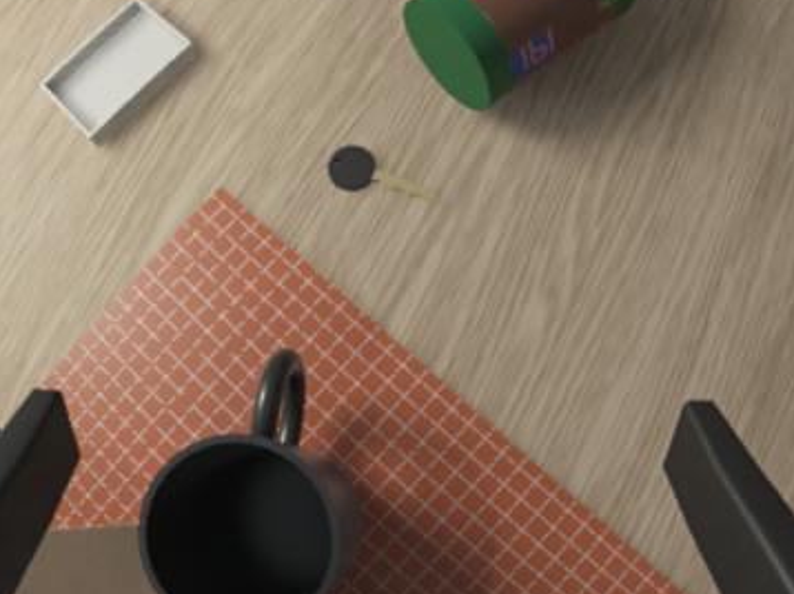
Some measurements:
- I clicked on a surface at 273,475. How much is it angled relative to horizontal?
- Approx. 0°
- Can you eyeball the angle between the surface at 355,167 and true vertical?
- Approx. 90°
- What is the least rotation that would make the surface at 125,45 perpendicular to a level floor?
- Approx. 89°
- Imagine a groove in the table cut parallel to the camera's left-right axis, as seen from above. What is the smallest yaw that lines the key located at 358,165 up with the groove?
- Approx. 14°
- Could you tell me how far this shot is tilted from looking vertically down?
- Approx. 14°
